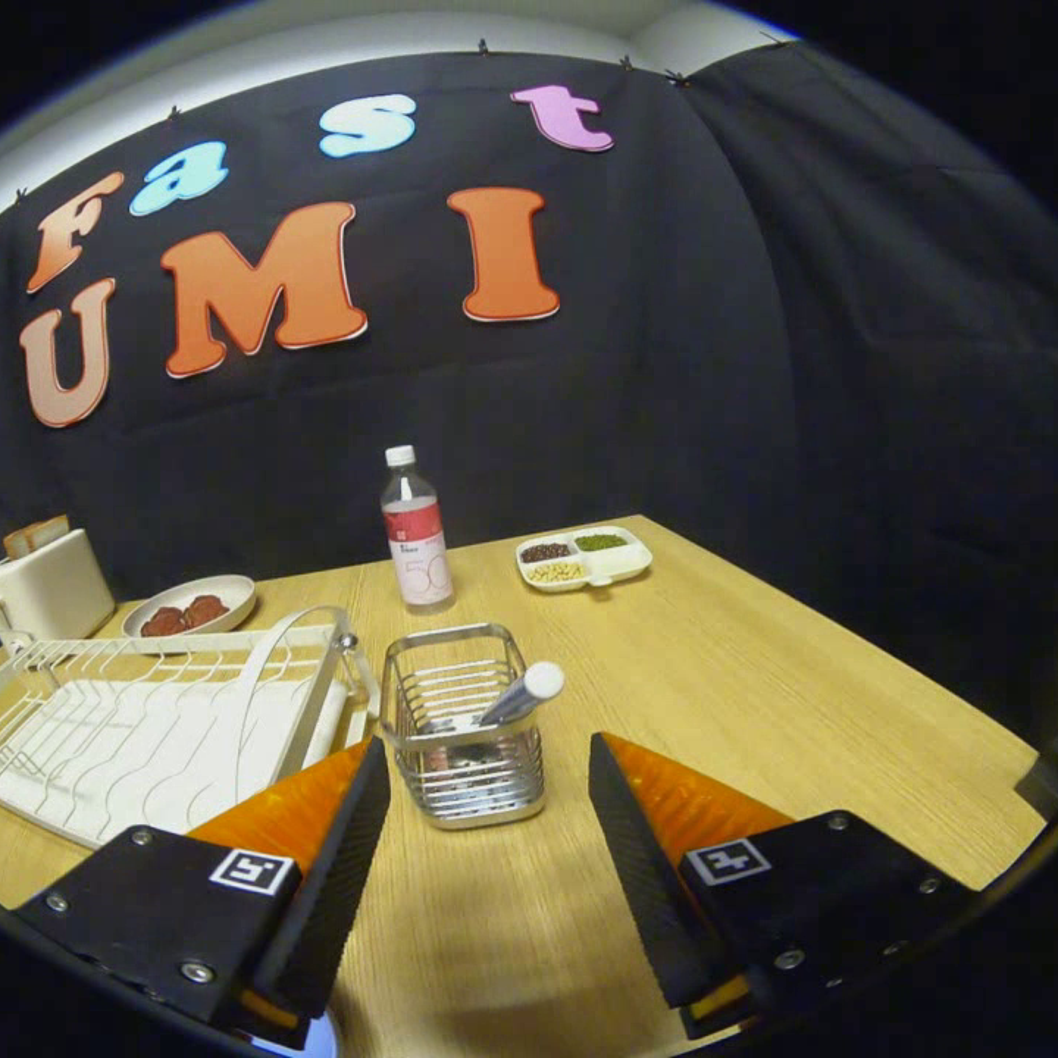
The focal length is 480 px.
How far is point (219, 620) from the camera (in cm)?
47.1
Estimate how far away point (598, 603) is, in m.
0.454
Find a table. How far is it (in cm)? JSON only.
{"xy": [775, 706], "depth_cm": 26.0}
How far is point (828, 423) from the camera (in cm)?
67.6
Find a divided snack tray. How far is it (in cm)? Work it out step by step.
Position in the image: (584, 559)
Endpoints: (518, 567), (649, 550)
Span in the image = √((649 - 518)² + (567 - 550)²) = 132 px
True span ≈ 15.1 cm
Depth = focal length × true span / span in the image = 480 × 15.1 / 132 = 54.9 cm
